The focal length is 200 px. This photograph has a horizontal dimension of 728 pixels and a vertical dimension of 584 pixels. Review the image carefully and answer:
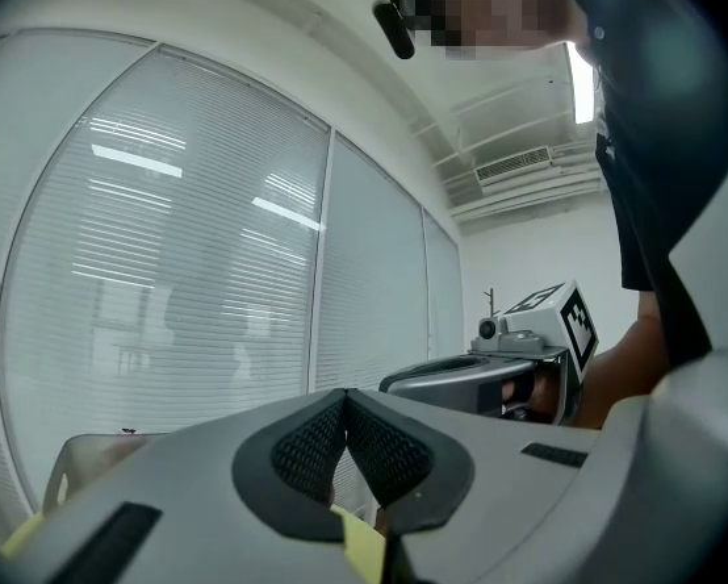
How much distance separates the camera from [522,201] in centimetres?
204.5

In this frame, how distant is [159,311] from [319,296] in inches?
22.79

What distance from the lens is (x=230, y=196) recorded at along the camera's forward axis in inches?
23.05

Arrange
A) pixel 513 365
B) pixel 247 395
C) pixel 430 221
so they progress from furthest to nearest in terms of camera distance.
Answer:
pixel 430 221 → pixel 247 395 → pixel 513 365

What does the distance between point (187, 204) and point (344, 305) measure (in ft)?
2.459

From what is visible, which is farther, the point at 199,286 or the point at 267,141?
the point at 267,141

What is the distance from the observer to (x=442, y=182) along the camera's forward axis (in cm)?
254.1

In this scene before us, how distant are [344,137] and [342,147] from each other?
106 mm

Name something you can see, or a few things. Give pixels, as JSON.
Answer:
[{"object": "basket", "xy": [88, 461]}]

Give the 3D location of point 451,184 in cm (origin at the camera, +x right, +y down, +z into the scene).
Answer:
(130.7, -157.0, 264.5)

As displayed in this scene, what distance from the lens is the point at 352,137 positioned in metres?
1.151

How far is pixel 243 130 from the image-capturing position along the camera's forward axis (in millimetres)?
624

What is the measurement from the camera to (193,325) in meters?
0.471

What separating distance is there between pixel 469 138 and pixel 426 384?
3.024 metres

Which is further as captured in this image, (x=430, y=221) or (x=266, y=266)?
(x=430, y=221)

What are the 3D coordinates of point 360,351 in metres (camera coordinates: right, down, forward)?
(-0.014, 0.300, 0.974)

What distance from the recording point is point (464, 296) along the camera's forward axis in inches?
100.67

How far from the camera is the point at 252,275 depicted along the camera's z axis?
63.2 cm
